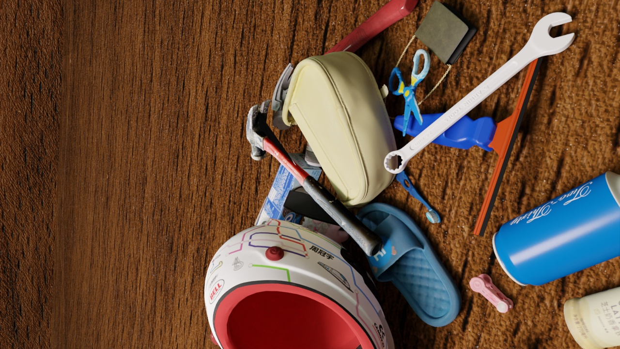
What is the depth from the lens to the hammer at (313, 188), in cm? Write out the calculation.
Edges: (250, 107), (370, 256)
Actual size parallel to the image plane ≈ 30.8 cm
Size in pixels = √((370 - 250)² + (256 - 107)²) = 191 px
Focal length ≈ 440 px
Depth = focal length · actual size / size in pixels = 440 · 30.8 / 191 = 71.0 cm
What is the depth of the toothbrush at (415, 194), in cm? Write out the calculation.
Edges: (398, 173), (438, 223)
Actual size parallel to the image plane ≈ 9.5 cm
Size in pixels = √((438 - 398)² + (223 - 173)²) = 64 px
Depth = focal length · actual size / size in pixels = 440 · 9.5 / 64 = 65.3 cm
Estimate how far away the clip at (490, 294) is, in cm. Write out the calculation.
Edges: (473, 277), (507, 311)
Actual size parallel to the image plane ≈ 6.2 cm
Size in pixels = √((507 - 473)² + (311 - 277)²) = 48 px
Depth = focal length · actual size / size in pixels = 440 · 6.2 / 48 = 56.8 cm
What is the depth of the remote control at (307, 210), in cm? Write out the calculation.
Edges: (283, 204), (338, 224)
Actual size parallel to the image plane ≈ 10.1 cm
Size in pixels = √((338 - 283)² + (224 - 204)²) = 59 px
Depth = focal length · actual size / size in pixels = 440 · 10.1 / 59 = 75.3 cm
